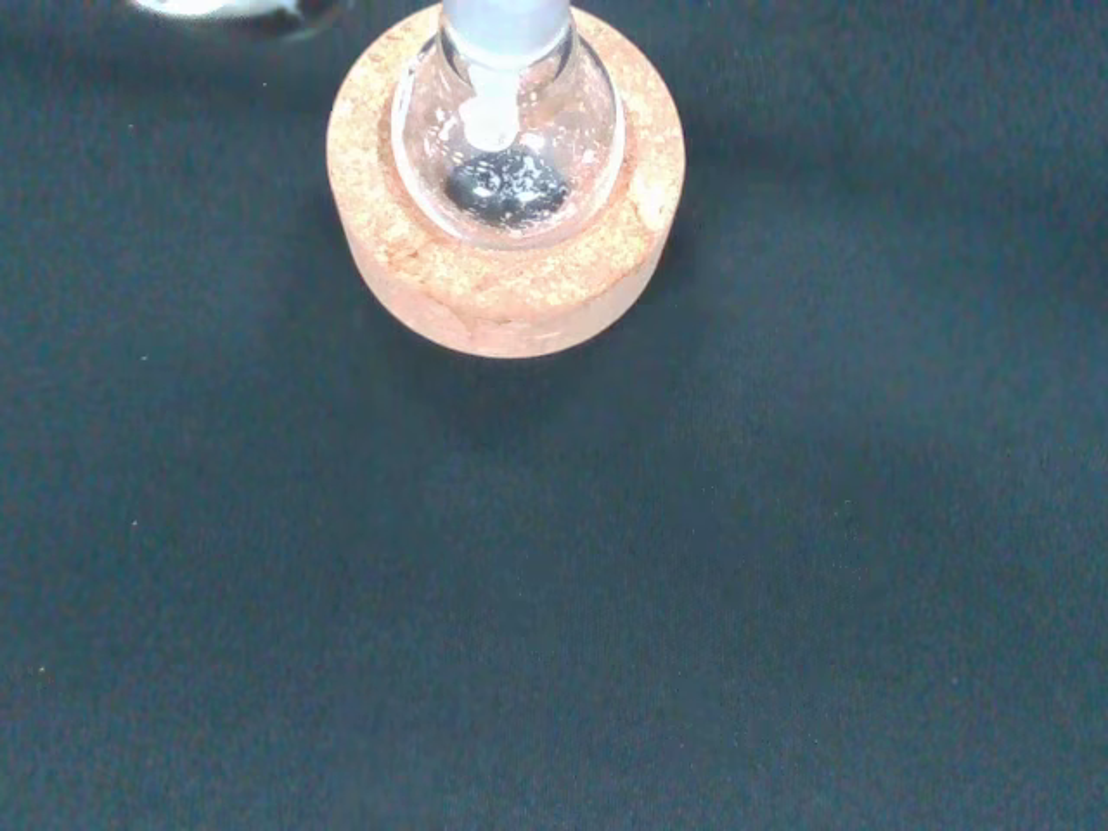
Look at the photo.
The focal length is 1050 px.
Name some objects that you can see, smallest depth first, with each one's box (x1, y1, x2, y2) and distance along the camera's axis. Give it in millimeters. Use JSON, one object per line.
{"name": "clear glass flask", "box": [391, 0, 625, 249], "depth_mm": 213}
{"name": "cork ring stand", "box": [327, 7, 686, 358], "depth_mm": 223}

